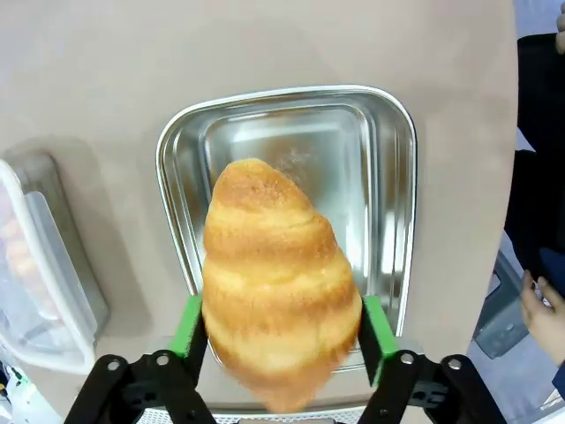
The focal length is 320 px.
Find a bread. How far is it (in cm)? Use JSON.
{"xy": [278, 291], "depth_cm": 10.0}
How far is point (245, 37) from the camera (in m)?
0.171
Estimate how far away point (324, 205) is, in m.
0.215
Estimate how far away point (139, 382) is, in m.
0.084
